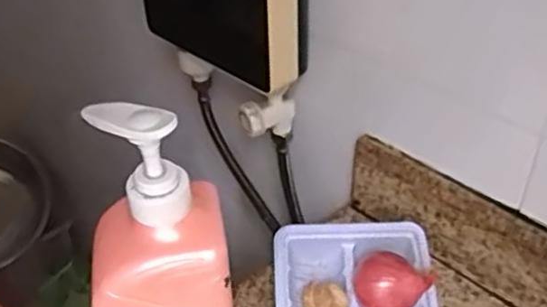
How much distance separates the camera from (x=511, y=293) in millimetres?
589

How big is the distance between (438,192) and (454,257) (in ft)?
0.21

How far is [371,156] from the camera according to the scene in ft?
2.11

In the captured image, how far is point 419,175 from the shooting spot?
614mm

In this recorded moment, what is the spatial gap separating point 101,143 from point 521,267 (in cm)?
106.3

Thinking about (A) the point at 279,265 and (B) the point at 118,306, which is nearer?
(B) the point at 118,306

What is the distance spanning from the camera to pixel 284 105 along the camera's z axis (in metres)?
0.68

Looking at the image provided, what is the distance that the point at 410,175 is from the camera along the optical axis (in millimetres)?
620

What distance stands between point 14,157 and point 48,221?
156 mm

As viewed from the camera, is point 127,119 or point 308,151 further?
point 308,151

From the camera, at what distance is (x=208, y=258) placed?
374 millimetres

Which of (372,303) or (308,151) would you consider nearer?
(372,303)

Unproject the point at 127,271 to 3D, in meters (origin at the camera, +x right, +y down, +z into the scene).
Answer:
(-0.082, 0.066, 0.374)

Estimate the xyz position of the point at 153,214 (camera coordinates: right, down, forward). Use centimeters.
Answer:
(-6.5, 3.3, 36.4)

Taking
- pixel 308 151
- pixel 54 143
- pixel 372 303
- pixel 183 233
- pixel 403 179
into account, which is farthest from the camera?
pixel 54 143

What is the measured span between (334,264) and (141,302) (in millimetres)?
218

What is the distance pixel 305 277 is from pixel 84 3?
0.94m

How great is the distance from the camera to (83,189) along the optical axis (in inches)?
56.40

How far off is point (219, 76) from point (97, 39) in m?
0.67

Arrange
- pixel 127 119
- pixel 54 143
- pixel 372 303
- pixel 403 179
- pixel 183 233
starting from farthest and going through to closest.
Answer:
pixel 54 143 → pixel 403 179 → pixel 372 303 → pixel 183 233 → pixel 127 119

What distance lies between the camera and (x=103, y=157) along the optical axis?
4.770 feet

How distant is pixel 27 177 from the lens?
4.636 ft

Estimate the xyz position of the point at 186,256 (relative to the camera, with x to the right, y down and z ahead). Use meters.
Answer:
(-0.048, 0.058, 0.373)
